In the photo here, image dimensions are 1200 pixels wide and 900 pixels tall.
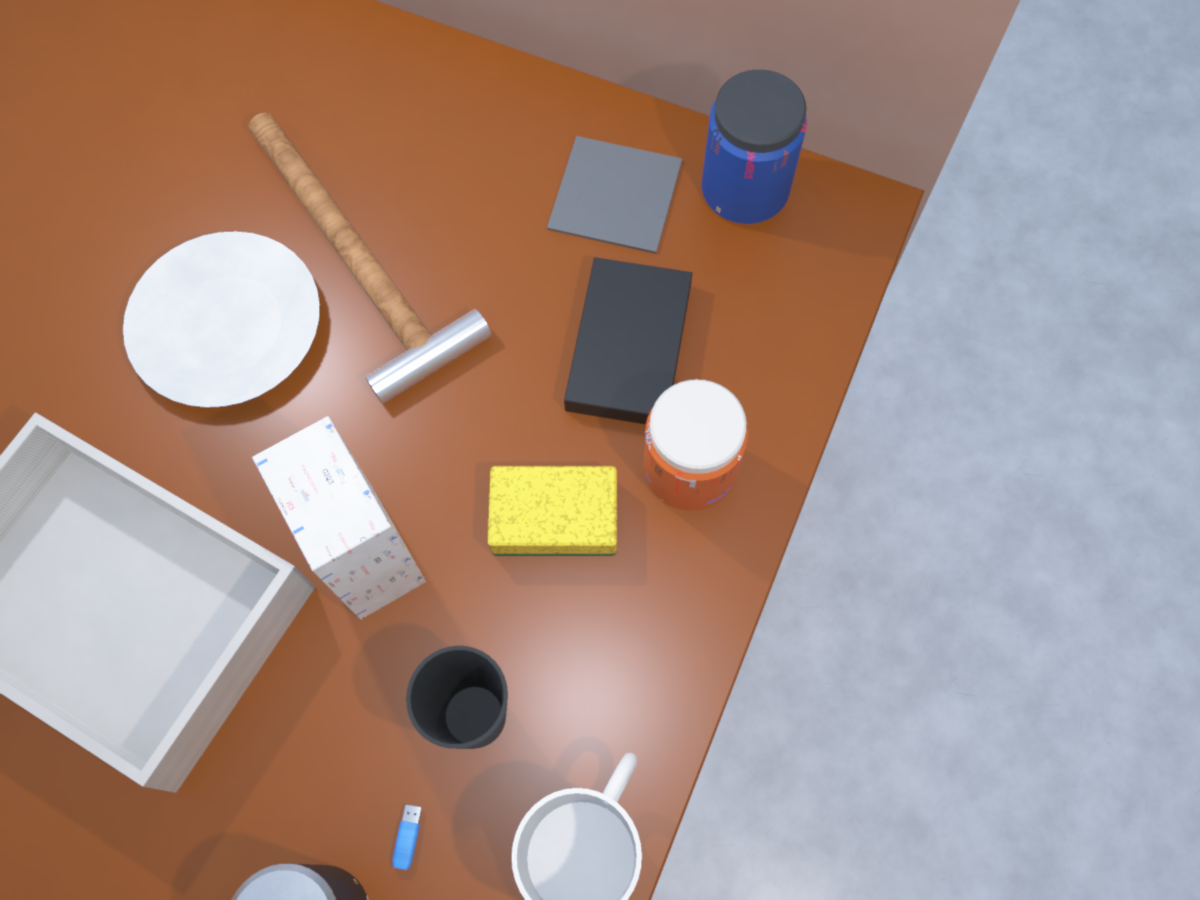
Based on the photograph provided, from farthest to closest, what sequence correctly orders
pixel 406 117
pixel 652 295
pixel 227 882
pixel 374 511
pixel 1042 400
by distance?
pixel 1042 400 > pixel 406 117 > pixel 652 295 > pixel 227 882 > pixel 374 511

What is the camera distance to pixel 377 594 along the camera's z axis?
0.875 meters

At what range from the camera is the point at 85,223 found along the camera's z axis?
103.7 centimetres

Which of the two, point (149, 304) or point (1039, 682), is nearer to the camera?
point (149, 304)

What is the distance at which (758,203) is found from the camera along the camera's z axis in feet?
3.251

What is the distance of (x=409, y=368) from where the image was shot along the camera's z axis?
955mm

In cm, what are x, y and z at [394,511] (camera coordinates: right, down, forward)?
(-16.9, 5.1, 93.7)

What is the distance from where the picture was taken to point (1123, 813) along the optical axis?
143.5 centimetres

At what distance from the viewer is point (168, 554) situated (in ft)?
3.030

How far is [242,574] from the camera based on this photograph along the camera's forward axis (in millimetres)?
917

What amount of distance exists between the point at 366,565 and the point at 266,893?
0.729 ft

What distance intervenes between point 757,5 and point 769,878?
1.011m

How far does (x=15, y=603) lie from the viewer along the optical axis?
0.911m

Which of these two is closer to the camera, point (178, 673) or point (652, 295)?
point (178, 673)

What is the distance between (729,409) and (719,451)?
0.114 feet

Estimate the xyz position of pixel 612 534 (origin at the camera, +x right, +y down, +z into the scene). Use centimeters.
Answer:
(1.0, 6.6, 89.3)

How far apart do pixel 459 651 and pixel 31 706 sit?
31.5cm
